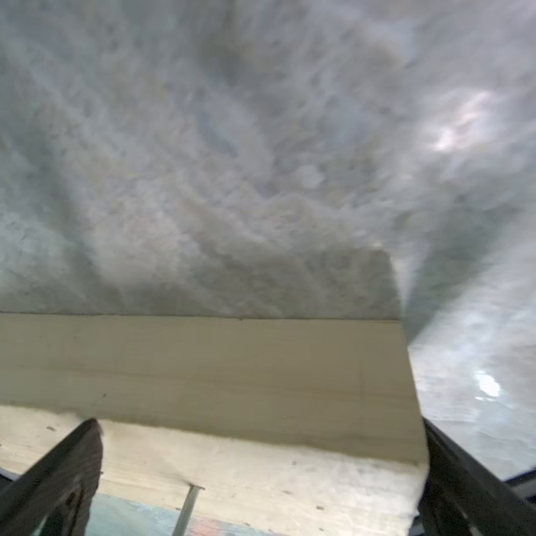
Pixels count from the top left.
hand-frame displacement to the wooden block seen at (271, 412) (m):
0.006 to the right, then 0.017 up, then 0.005 back
